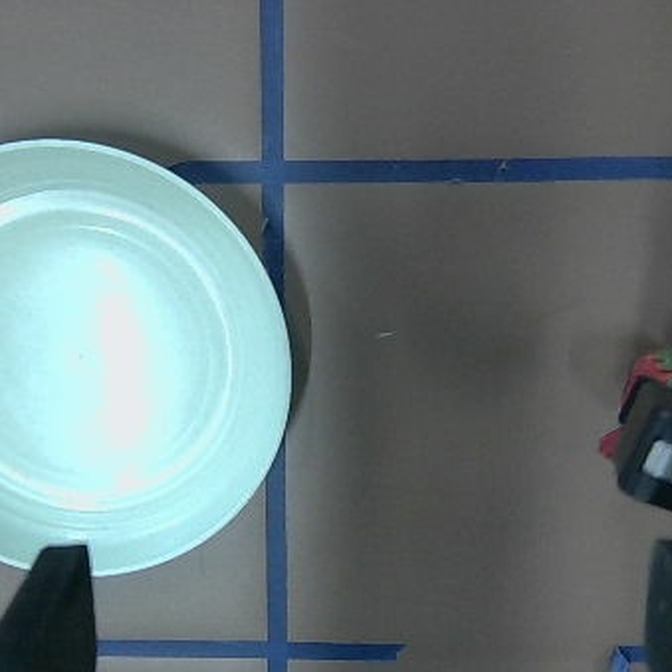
Depth of the plate @ [68, 349] from the viewer?
Options: 421 mm | 265 mm
Answer: 421 mm
What lateral offset separates the plate @ [68, 349] from the gripper's fingertips?
Options: right 123 mm | left 123 mm
Answer: left 123 mm
